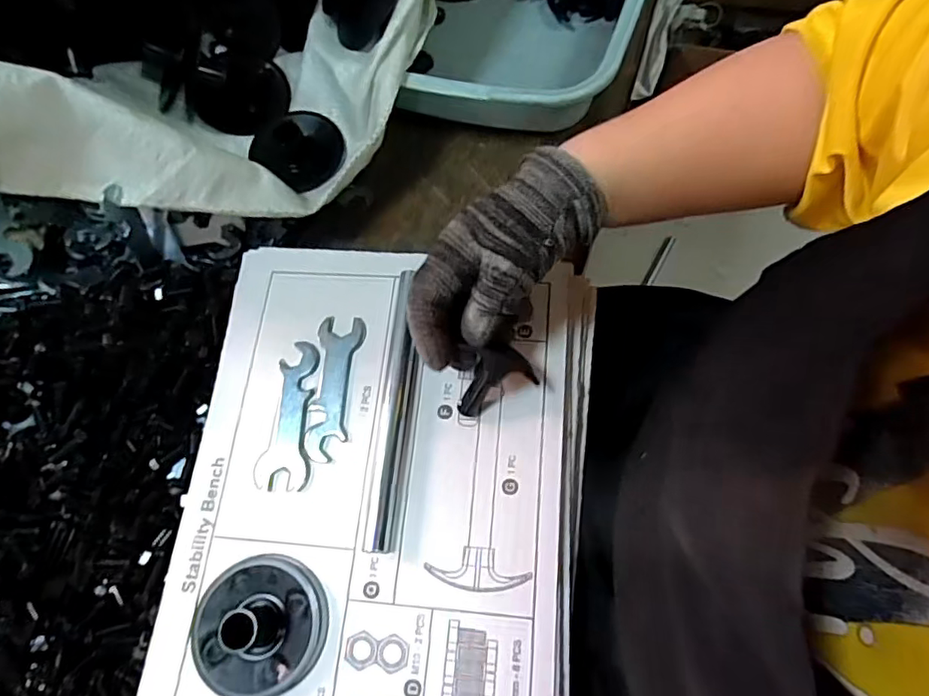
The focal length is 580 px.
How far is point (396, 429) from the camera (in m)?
0.356
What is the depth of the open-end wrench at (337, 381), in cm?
37.1
